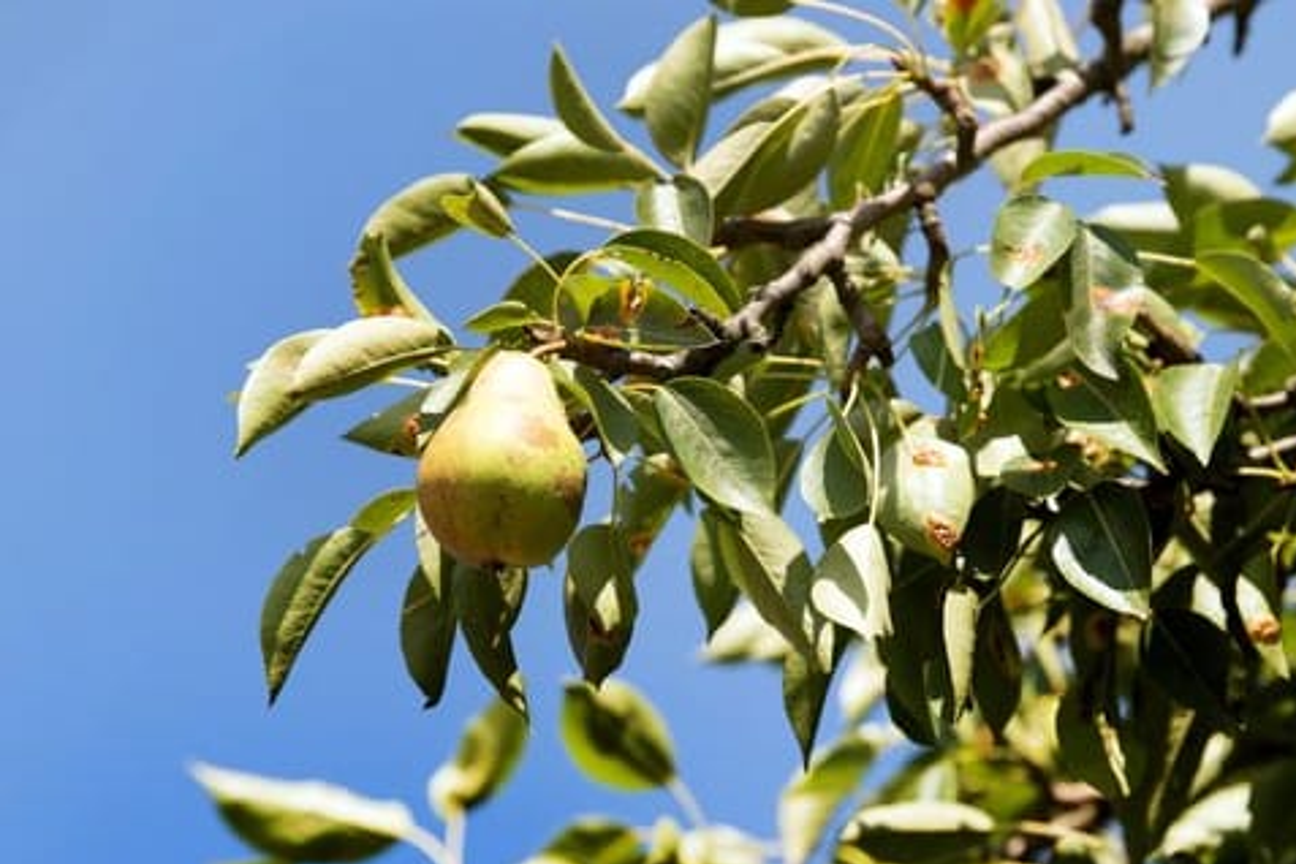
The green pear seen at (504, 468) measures 0.06 meters across.
